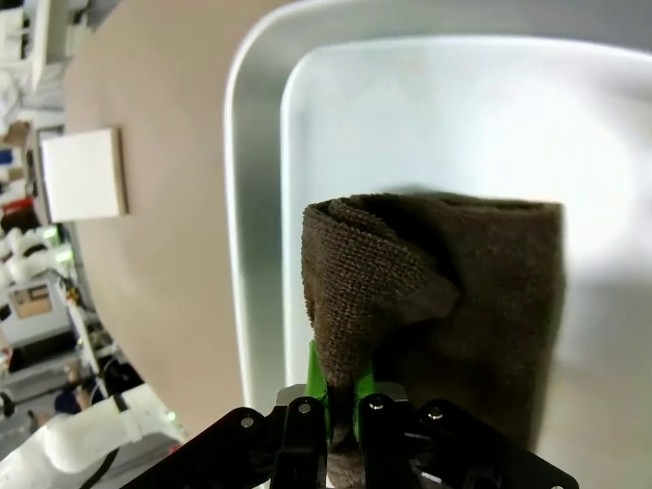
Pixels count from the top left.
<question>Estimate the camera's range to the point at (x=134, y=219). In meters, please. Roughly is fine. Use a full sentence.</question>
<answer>The depth of the point at (x=134, y=219) is 0.40 metres.</answer>
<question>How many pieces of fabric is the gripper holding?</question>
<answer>Just one.</answer>
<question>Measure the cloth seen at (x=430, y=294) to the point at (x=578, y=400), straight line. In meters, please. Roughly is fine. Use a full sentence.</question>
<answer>Measured point to point, the cloth seen at (x=430, y=294) and the point at (x=578, y=400) are 0.08 metres apart.</answer>
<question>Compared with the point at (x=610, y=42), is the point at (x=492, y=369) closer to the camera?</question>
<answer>No.</answer>
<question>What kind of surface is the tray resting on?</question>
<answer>It rests on a plain tan tabletop with a curved edge.</answer>
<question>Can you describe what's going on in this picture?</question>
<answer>A black robot gripper with green fingertips is pinching a dark brown cloth over a shiny, pale tray. The tray rests on a tan table, with a small white square object nearby. A cluttered room with white robotic equipment is blurred in the background on the left.</answer>
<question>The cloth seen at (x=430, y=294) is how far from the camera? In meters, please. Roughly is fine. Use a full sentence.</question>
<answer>In camera coordinates, the cloth seen at (x=430, y=294) has a depth of 0.12 metres.</answer>
